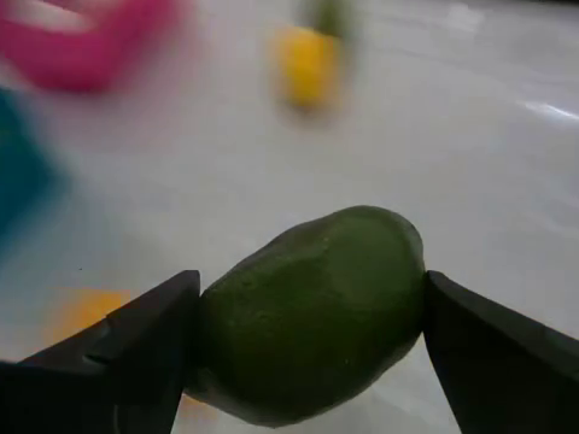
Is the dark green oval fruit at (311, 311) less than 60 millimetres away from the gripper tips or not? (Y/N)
Y
